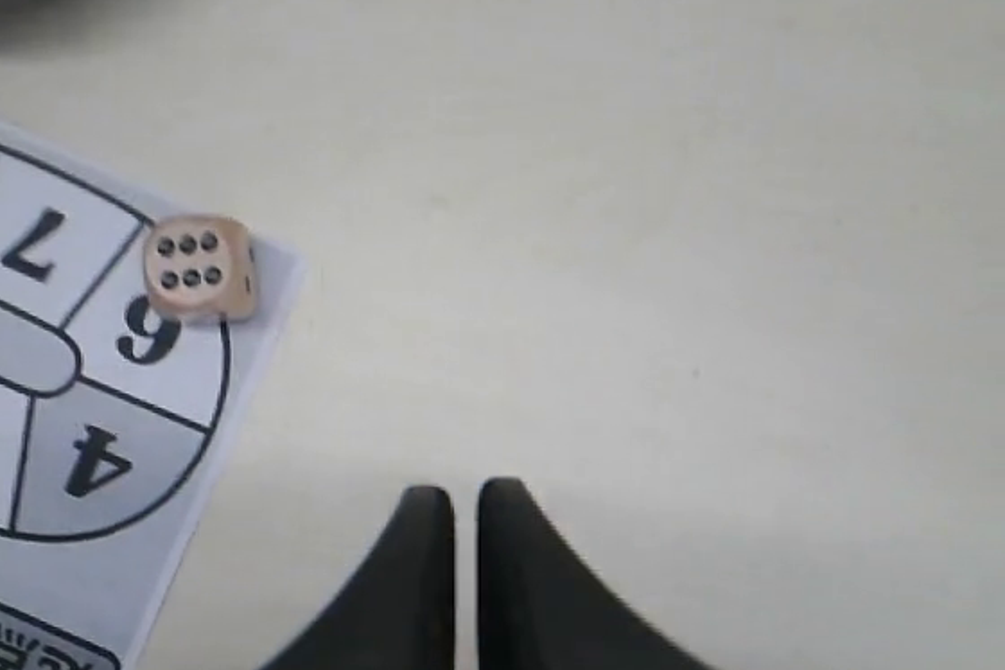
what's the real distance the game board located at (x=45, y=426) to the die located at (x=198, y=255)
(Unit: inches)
Approx. 3.3 inches
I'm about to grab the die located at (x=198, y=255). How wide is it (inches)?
Approx. 1.3 inches
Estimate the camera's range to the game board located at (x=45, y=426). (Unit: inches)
Approx. 11.5 inches
